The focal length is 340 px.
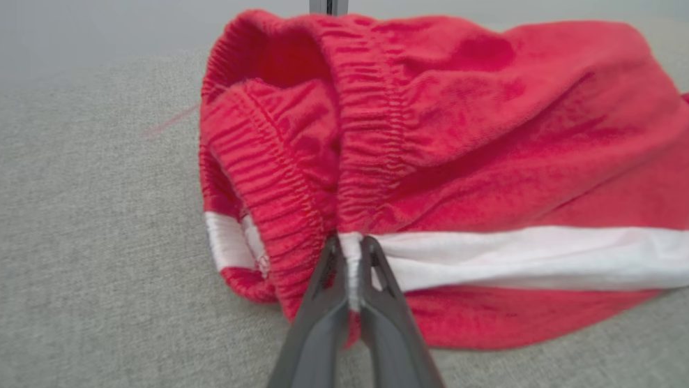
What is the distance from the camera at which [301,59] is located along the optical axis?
0.11 m

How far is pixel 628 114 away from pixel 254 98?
12.3 cm

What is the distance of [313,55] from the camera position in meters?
0.11

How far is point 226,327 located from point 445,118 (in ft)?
0.31

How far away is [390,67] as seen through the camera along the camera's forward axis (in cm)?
9.8

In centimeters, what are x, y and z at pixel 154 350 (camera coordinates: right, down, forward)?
(-6.0, 5.0, 10.6)

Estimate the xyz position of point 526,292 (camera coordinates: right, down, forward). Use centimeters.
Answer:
(6.4, 3.5, 11.5)

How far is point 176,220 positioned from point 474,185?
11.7 cm

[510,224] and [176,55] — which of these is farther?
[176,55]

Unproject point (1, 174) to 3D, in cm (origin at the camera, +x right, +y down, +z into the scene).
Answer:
(-15.9, -0.9, 16.0)

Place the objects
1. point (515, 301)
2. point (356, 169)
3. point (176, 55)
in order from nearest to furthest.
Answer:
point (356, 169), point (515, 301), point (176, 55)

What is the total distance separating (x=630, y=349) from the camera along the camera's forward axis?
11.2cm

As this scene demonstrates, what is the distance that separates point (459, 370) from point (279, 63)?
0.12 metres

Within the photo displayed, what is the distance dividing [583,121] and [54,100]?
0.893ft

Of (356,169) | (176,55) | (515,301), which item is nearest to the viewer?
(356,169)

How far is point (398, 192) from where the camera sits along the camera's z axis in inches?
4.08

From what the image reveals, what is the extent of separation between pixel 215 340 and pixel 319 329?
0.192ft

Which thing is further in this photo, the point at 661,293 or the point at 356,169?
the point at 661,293

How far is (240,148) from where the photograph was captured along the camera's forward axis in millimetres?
97

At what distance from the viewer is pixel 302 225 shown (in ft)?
0.32

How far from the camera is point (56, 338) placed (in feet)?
0.35

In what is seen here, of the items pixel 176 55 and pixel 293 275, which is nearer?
pixel 293 275

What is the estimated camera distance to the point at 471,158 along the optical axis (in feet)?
0.35
